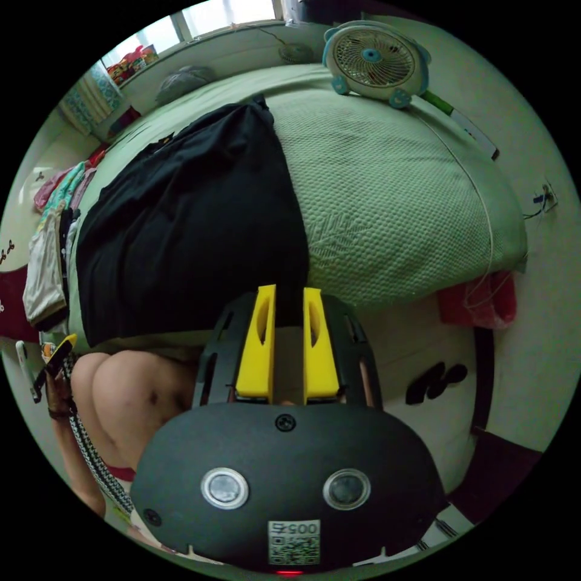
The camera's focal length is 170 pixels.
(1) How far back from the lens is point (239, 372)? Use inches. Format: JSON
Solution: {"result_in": 2.6}
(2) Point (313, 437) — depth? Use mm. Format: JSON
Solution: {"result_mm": 41}
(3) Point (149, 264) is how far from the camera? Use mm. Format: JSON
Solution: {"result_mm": 192}
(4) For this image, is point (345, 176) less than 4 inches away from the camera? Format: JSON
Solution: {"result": false}
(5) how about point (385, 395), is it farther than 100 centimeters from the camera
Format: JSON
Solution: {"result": false}
